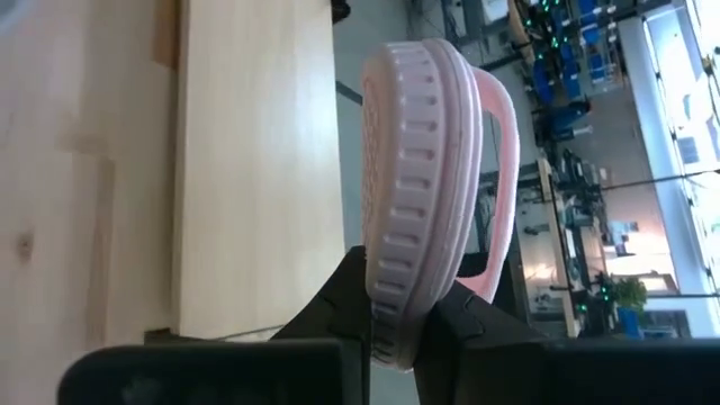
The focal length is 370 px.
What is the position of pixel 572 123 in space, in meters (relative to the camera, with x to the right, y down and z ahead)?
(2.575, -0.928, 4.400)

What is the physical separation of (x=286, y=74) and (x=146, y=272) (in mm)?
241

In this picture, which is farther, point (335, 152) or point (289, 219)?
point (335, 152)

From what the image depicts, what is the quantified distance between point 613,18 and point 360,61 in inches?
134.79

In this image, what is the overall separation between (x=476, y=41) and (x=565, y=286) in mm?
2021

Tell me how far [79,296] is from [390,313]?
0.865 ft

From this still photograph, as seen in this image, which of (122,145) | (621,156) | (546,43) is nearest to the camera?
(122,145)

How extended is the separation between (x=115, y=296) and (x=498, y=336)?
11.39 inches

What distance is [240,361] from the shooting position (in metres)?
0.035

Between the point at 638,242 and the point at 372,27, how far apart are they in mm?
3573

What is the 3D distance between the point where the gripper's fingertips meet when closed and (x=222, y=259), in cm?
22.2

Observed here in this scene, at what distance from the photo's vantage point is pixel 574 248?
8.630ft

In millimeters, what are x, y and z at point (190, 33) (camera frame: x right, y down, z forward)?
(-143, -142, 310)

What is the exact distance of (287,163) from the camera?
0.376m

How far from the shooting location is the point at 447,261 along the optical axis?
71 mm

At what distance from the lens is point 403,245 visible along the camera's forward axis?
70 mm

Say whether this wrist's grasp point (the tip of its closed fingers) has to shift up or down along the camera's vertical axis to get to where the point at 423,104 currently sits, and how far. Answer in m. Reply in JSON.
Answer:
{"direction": "up", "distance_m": 0.036}

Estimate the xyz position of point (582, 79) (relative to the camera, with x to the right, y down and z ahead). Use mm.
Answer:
(2664, -1439, 4339)

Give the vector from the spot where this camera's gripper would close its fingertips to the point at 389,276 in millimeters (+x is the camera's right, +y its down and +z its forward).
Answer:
(-4, -4, -37)

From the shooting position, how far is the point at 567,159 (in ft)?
9.133

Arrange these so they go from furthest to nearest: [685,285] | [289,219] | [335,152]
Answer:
1. [685,285]
2. [335,152]
3. [289,219]

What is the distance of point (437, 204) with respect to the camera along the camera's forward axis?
0.068 meters

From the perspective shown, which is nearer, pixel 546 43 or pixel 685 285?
pixel 546 43

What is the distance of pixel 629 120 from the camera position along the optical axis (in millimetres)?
4051

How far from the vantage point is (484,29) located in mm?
3014

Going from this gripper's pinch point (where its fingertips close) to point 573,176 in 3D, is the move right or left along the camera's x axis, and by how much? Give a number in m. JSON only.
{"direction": "right", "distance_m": 1.595}

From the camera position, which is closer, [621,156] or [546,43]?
[546,43]
